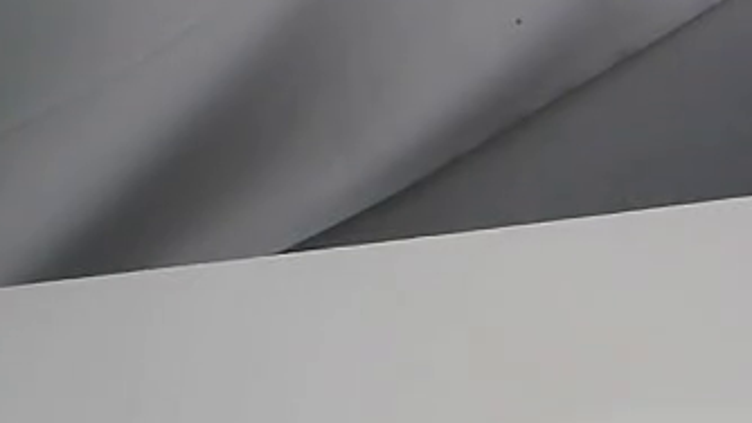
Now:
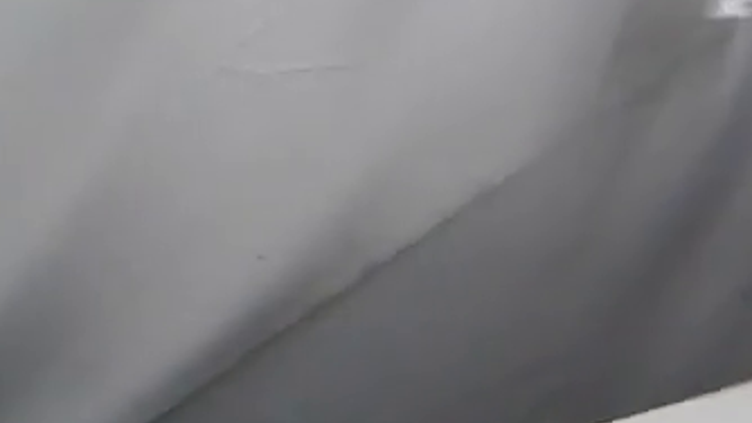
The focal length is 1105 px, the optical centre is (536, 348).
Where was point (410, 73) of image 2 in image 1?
out of view
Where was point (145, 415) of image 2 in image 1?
[390, 181]
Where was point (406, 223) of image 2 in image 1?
[665, 8]
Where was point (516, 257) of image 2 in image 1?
out of view
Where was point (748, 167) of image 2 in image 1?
out of view
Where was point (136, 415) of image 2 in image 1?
[382, 179]
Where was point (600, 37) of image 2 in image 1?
out of view
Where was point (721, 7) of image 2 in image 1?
out of view
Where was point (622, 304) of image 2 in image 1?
out of view
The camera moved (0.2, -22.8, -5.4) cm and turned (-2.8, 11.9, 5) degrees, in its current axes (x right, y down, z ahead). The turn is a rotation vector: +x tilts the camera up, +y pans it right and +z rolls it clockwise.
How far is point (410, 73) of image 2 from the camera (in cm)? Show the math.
Same point in image 1: out of view, so can't triangulate
Depth ≈ 92.3 cm
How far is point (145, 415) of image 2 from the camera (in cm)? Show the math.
Same point in image 1: (390, 181)
Lens distortion: small
With the camera's turn undone = (390, 181) rotated by (2.8, -11.9, -5) degrees = (126, 139)
Disparity in y = 139 - 415 = -276 px
Pixels from centre = 139 - 348 = -209 px
Depth = (focal length × move down - pixels from centre × move ahead) / disparity = (1105 × (-22.8) - (-209) × (-5.4)) / (-276) = (-25194 - 1128.6) / (-276) = -26322.6 / (-276) = 95.4 cm
